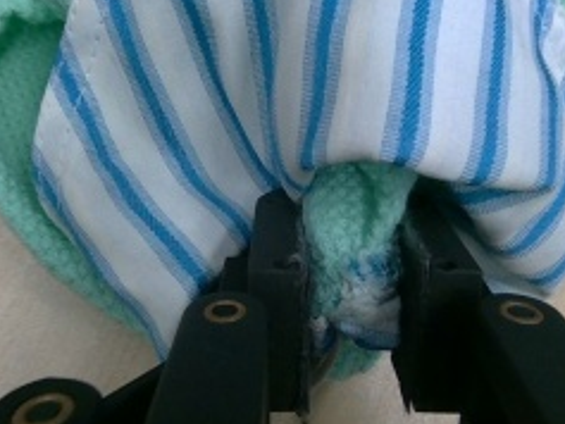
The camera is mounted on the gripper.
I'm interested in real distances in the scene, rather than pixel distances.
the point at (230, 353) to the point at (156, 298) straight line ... 1.1 inches
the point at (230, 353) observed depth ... 2.5 inches
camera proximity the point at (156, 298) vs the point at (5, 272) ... the point at (156, 298)
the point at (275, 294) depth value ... 3.0 inches
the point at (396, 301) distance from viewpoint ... 3.4 inches
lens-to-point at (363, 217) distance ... 3.4 inches
